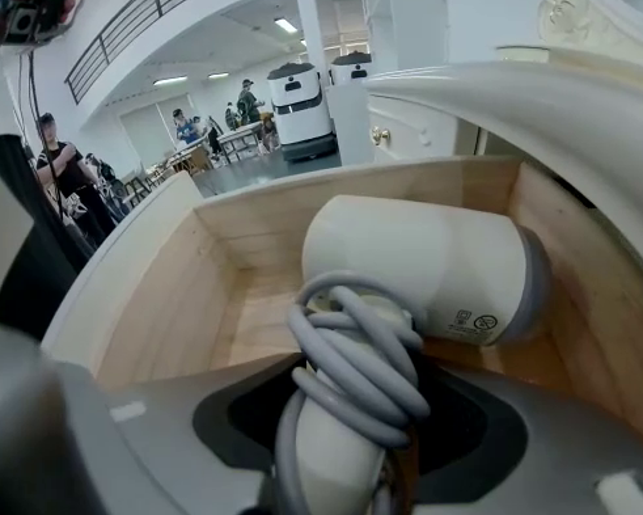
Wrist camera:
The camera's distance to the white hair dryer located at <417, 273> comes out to 84 millimetres.
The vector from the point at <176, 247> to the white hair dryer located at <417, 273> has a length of 158 millimetres.
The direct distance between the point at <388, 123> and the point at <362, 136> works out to 878 millimetres.
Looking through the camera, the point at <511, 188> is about 108 millimetres away.
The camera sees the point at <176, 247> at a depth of 132 millimetres.
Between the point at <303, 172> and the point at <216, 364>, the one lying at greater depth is the point at <303, 172>.
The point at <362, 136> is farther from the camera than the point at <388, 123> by 736 millimetres.
